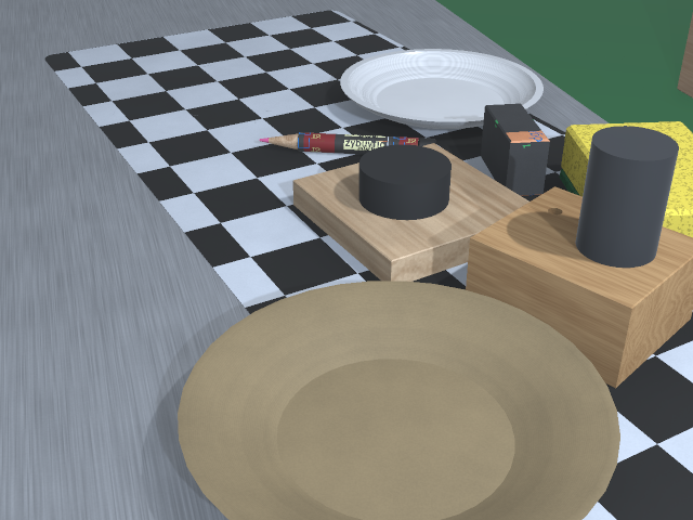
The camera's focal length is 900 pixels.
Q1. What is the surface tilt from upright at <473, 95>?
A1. Roughly 90°

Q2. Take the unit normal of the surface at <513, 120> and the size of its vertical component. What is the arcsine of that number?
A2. Roughly 90°

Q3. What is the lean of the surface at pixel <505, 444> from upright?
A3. Roughly 90°

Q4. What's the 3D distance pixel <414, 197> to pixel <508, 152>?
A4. Roughly 7 cm

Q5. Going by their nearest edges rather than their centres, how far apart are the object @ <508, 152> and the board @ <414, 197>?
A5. Roughly 1 cm

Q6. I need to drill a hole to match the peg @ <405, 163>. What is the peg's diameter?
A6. Roughly 4 cm

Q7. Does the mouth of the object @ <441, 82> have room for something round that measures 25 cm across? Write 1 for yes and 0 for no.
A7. 0

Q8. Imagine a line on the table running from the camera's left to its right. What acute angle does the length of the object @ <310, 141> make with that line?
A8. Roughly 6°

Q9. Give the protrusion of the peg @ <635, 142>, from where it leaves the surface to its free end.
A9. Roughly 5 cm

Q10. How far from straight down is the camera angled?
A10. Roughly 58°

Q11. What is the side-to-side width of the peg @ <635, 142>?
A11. Roughly 3 cm

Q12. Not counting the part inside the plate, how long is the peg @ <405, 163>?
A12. Roughly 2 cm

